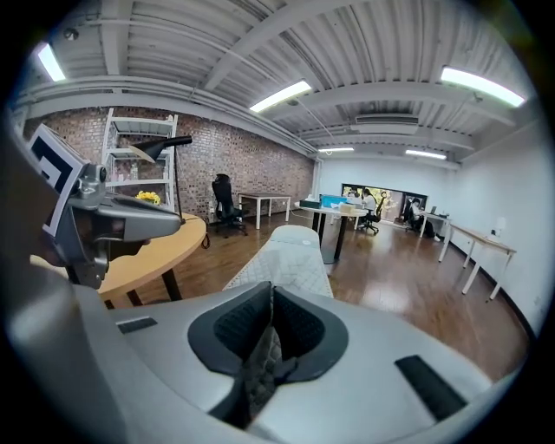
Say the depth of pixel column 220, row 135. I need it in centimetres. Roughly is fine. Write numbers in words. Two hundred fifty-seven centimetres.
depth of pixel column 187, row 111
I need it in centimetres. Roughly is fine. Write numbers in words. One hundred eighty-eight centimetres.
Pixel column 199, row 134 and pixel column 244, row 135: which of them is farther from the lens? Pixel column 244, row 135.
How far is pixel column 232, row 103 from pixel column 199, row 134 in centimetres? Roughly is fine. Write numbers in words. Ninety-two centimetres.
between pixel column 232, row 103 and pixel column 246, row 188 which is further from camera Pixel column 246, row 188.
